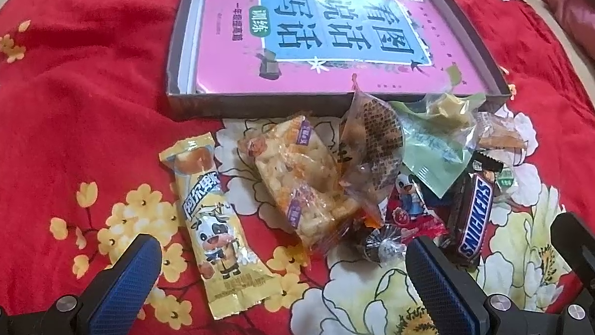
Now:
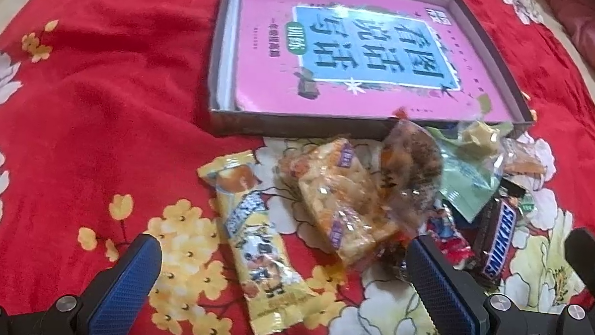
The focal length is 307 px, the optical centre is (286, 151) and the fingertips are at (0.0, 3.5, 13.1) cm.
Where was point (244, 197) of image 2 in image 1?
[200, 178]
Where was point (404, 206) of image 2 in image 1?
[363, 181]
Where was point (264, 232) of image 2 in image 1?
[219, 213]
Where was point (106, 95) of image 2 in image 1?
[75, 88]
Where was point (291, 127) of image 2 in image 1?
[252, 108]
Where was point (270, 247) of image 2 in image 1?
[225, 227]
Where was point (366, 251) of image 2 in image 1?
[327, 229]
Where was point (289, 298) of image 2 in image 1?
[245, 279]
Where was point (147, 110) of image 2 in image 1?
[112, 99]
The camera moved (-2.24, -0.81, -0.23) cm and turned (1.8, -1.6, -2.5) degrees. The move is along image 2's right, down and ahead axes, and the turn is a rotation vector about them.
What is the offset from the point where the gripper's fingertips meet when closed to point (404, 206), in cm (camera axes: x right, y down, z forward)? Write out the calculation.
Match in image 1: (363, 181)
Lens distortion: too large to triangulate
Depth: about 16.6 cm
Right of the camera: about 6.8 cm
Down from the camera: about 3.2 cm
From the fingertips = (right, down, depth) - fingertips = (6.8, 3.2, 16.6) - (0.0, 3.5, 13.1) = (6.8, -0.3, 3.5) cm
Between the fingers? no
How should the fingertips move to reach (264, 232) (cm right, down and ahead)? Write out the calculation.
Match in image 1: (219, 213)
Lens distortion: small
Without the rotation = (219, 213) rotated by (-1.8, 1.6, 2.5) degrees = (225, 220)
Parallax in x = 225 - 264 = -39 px
Pixels from centre = 225 - 286 = -61 px
Depth = (focal length * move right - pixels from centre * move ahead) / parallax = (307 * (-2.24) - (-61) * (-0.23)) / (-39) = (-687.68 - 14.03) / (-39) = -701.71 / (-39) = 18.0 cm
Right of the camera: about -1.3 cm
Down from the camera: about 4.9 cm
From the fingertips = (right, down, depth) - fingertips = (-1.3, 4.9, 18.0) - (0.0, 3.5, 13.1) = (-1.3, 1.4, 4.9) cm
Between the fingers? no
